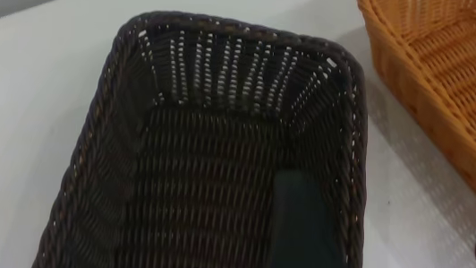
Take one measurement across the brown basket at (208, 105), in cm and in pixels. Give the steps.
True span ≈ 21.2 cm
Edge pixels: (72, 155), (364, 155)
Span in pixels = 364 − 72 = 292 px
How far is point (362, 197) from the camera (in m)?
0.38
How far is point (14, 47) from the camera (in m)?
0.58
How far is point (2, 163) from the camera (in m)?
0.51
